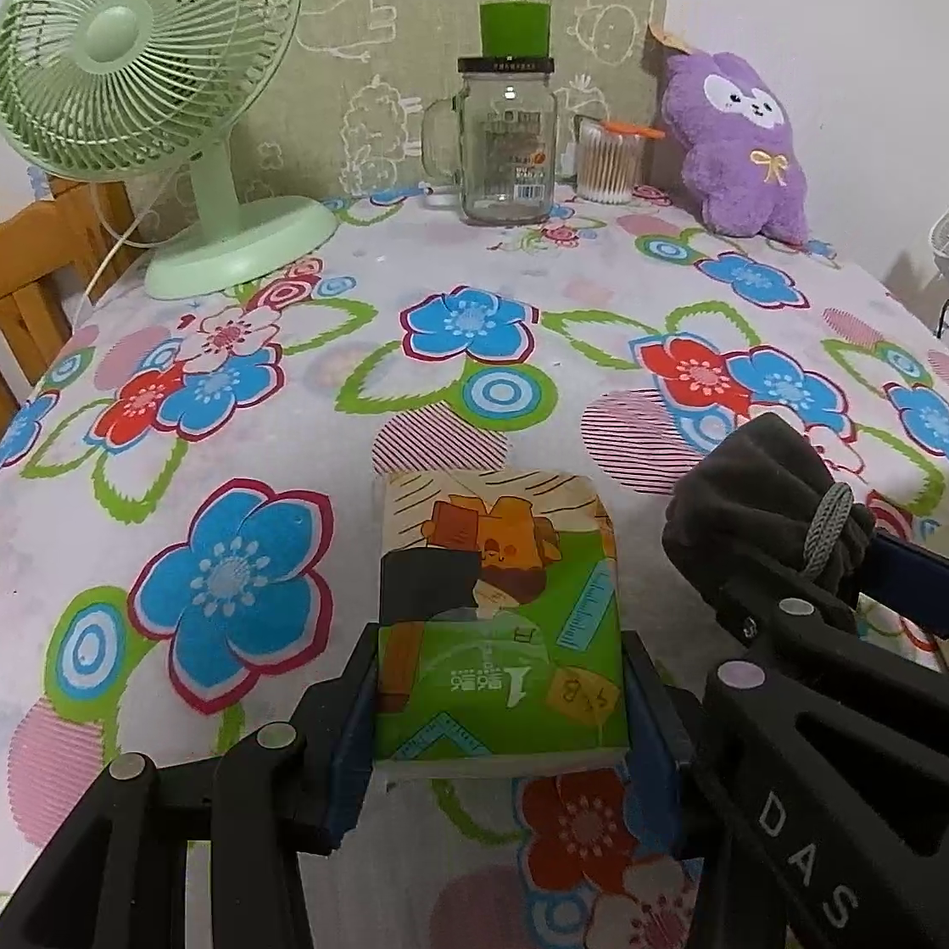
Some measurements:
If this photo were rotated a quarter turn counterclockwise, would the green printed tissue pack end up below or above the purple plush toy? Below.
For someone behind the camera facing the same way, is the purple plush toy on their right-hand side? Yes.
If the purple plush toy were picked up and set down right beside the green printed tissue pack, would it have moved mostly toward the camera or away from the camera? Toward the camera.
